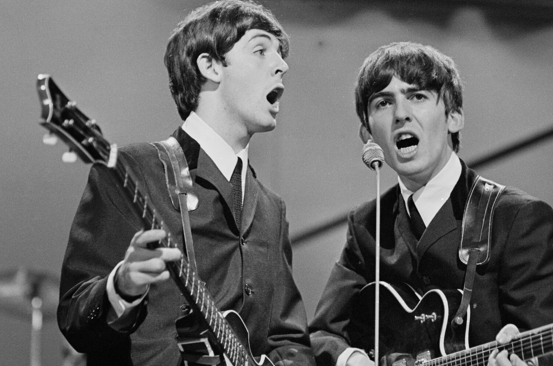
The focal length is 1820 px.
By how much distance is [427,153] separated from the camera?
649 centimetres

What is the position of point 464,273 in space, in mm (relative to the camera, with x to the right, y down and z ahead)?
(632, 303, 6103)

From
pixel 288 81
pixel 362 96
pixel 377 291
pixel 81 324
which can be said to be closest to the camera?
pixel 81 324

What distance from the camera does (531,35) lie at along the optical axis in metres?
10.6

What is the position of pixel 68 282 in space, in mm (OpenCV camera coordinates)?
(-581, 279, 5093)

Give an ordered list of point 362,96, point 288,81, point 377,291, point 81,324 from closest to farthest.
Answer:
point 81,324 < point 377,291 < point 362,96 < point 288,81

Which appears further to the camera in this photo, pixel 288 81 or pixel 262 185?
pixel 288 81

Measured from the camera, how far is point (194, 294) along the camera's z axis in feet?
15.5

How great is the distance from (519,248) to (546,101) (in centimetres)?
454

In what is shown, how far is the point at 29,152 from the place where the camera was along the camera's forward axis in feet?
34.2

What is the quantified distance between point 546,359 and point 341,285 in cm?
107

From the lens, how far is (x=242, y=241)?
5.67 m

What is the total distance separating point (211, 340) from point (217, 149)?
3.72 ft

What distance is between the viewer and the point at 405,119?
6582 mm

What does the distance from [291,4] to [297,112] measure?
61 centimetres

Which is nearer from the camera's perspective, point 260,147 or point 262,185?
point 262,185

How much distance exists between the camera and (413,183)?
6.62 metres

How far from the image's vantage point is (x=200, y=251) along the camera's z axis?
5.50 metres

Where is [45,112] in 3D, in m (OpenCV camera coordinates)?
(-0.52, -0.16, 4.14)

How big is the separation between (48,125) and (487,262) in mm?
2302

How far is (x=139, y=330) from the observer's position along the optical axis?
523 centimetres

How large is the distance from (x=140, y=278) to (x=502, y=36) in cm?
645

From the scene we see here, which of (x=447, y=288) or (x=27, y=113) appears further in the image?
(x=27, y=113)
